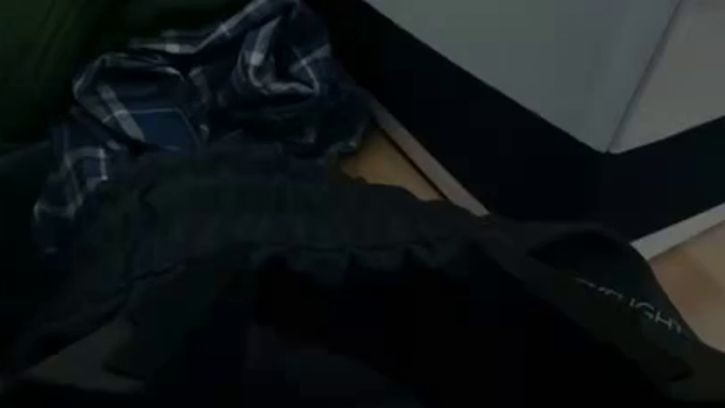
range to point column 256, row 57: 249mm
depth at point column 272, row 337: 139mm
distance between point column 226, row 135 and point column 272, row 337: 150mm
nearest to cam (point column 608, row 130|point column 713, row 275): point column 608, row 130
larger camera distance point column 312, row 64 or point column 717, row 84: point column 312, row 64
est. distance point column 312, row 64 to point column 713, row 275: 201mm
